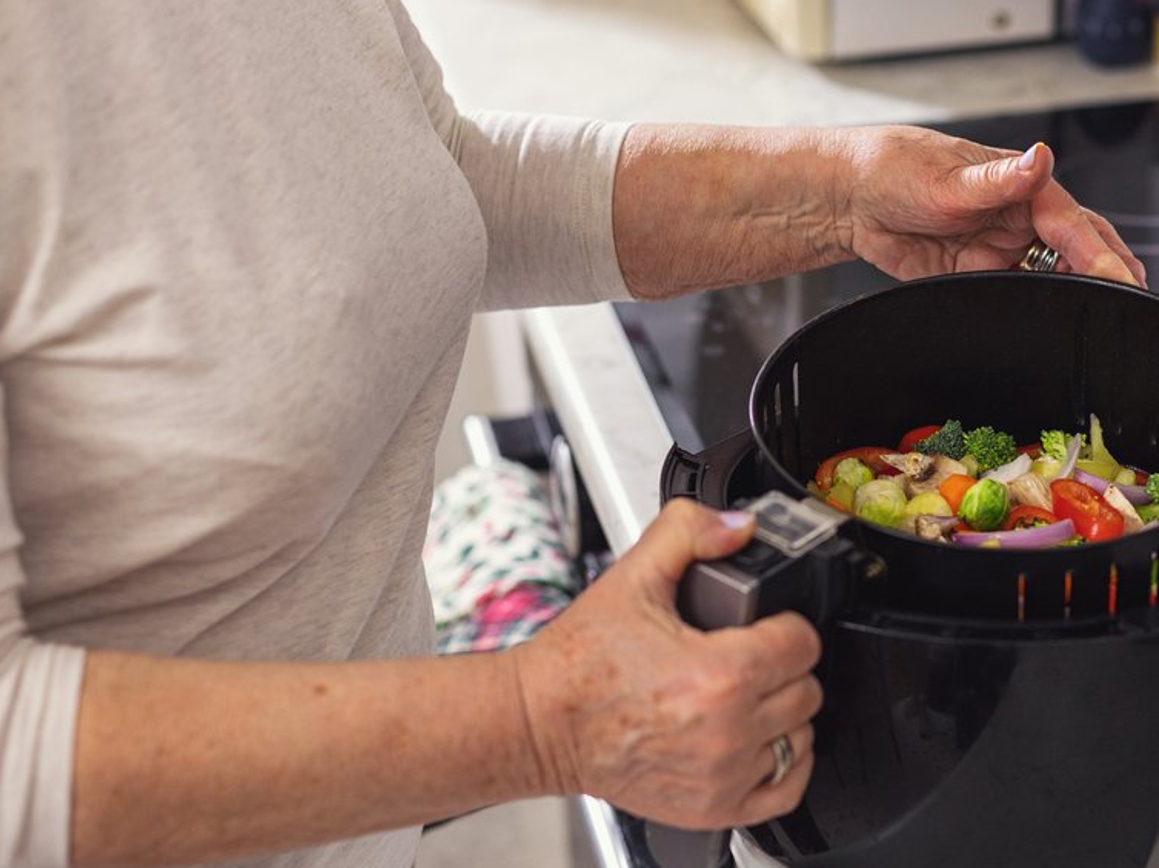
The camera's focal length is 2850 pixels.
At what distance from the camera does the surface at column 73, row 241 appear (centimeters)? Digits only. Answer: 101.2
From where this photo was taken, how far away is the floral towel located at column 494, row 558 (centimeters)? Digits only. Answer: 161.7
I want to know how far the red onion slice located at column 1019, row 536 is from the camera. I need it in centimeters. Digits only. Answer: 110.4
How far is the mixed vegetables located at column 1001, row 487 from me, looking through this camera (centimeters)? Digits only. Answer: 113.1
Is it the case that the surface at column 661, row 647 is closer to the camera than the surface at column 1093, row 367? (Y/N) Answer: Y
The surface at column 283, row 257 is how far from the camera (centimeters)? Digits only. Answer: 106.5
